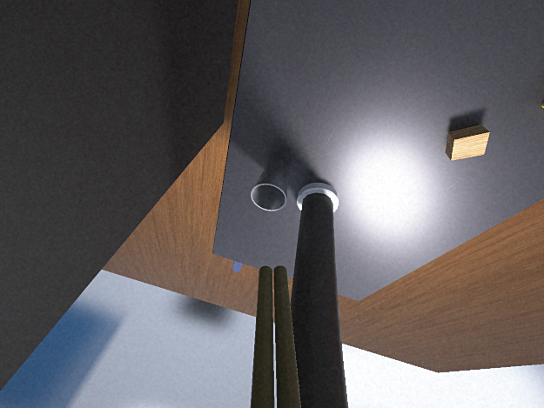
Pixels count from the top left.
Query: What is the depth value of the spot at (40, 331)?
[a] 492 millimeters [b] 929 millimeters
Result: [a] 492 millimeters
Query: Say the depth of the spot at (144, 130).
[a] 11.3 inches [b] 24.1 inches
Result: [b] 24.1 inches
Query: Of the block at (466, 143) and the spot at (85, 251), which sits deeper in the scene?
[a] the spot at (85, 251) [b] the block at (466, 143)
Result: [a] the spot at (85, 251)
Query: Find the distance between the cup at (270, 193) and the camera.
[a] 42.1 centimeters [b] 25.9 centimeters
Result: [a] 42.1 centimeters
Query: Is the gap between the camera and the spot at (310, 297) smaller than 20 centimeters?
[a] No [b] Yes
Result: [a] No
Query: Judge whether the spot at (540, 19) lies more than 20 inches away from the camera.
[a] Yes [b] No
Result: [b] No
